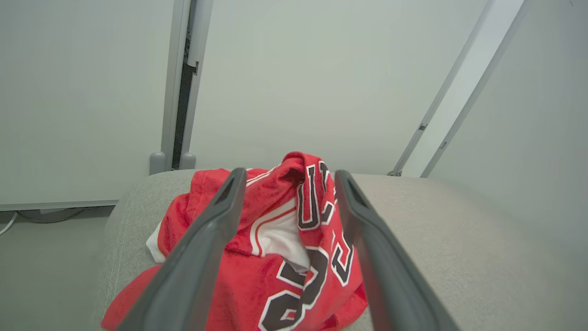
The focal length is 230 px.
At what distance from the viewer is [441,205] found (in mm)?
570

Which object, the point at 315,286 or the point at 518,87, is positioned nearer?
the point at 315,286

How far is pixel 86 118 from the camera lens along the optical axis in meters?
0.51

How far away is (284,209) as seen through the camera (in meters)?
0.21

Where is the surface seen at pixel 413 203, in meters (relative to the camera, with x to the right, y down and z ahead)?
(0.286, 0.091, 0.522)

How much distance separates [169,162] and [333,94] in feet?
1.86

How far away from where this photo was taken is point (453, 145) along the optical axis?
99.1 centimetres

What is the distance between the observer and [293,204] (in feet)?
0.70

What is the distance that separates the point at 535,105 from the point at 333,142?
709mm

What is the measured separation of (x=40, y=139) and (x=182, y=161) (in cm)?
31.1

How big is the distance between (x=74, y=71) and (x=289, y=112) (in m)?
0.54

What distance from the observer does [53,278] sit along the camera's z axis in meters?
0.48

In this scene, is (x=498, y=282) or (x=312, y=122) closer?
(x=498, y=282)

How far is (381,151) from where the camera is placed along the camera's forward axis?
1.08 metres

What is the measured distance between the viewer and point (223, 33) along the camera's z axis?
1.776 feet

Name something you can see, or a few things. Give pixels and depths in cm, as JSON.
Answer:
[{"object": "seat", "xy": [459, 239], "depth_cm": 43.9}, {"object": "clothing", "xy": [285, 285], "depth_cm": 18.5}]

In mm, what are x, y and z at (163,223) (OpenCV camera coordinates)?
(-143, 65, 248)
